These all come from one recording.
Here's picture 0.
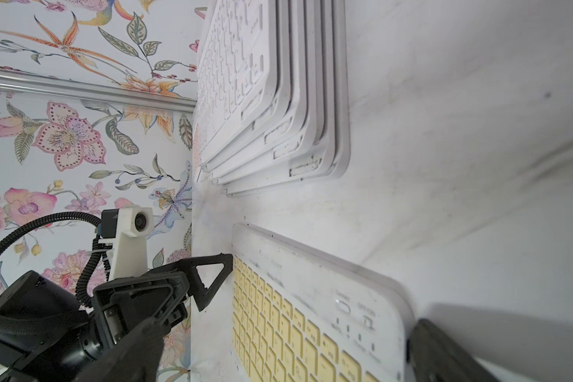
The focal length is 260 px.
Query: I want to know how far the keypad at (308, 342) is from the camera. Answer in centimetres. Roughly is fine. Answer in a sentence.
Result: I'd say 15 centimeters.
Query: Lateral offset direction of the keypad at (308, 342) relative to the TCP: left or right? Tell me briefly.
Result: Looks like right.
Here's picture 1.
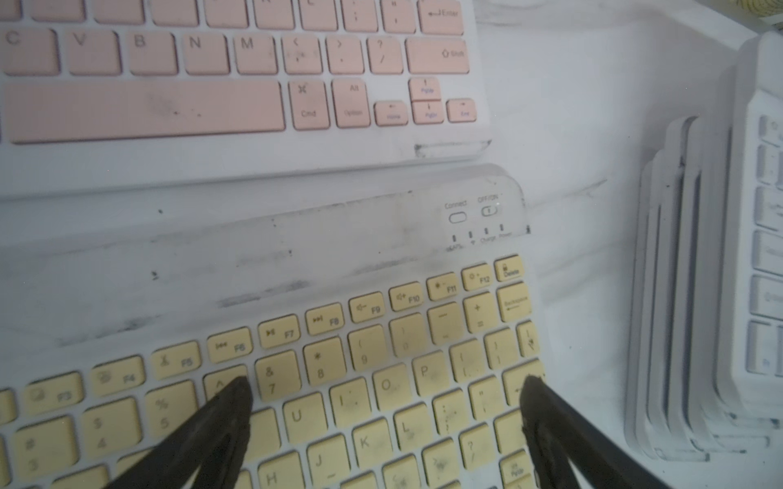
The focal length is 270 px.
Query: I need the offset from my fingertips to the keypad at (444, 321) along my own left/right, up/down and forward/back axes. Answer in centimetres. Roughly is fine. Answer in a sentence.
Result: Shift 2 centimeters to the right, 1 centimeter up and 3 centimeters forward.
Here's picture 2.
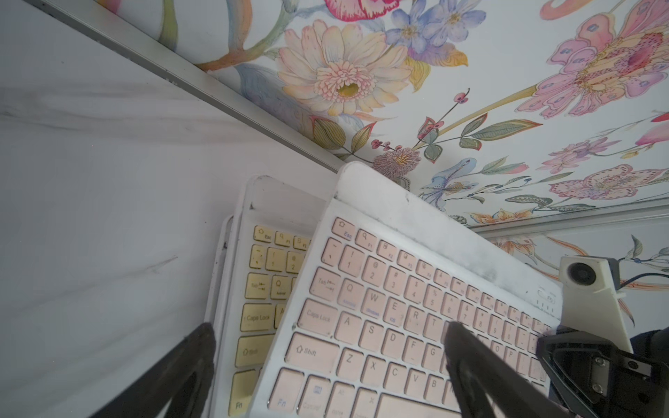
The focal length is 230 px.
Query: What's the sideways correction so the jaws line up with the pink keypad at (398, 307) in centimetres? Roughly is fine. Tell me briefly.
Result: Close to 4 centimeters to the right.
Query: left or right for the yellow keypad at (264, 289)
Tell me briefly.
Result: From what I can see, left.
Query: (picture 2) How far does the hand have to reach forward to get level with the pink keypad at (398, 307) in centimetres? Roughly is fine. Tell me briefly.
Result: Approx. 4 centimeters.
